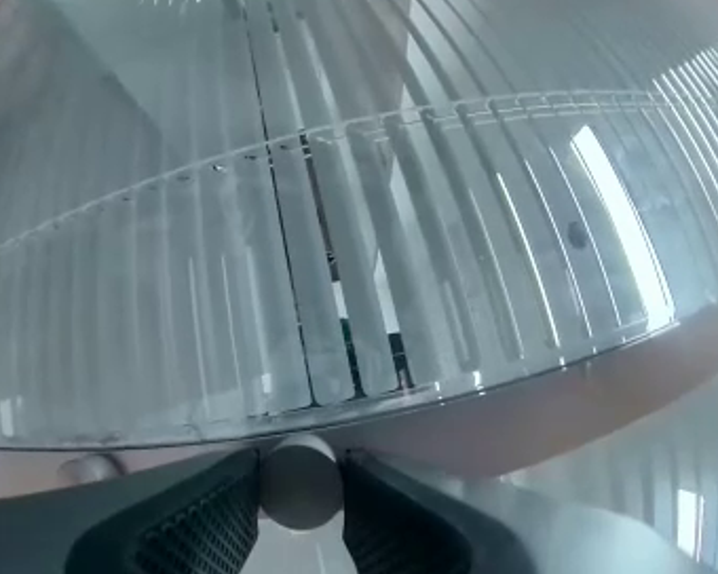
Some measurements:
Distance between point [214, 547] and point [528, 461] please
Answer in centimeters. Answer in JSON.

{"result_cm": 11.5}

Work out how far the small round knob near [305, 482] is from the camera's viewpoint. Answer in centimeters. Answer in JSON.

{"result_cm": 9.4}

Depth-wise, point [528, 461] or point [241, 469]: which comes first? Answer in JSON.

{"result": "point [241, 469]"}

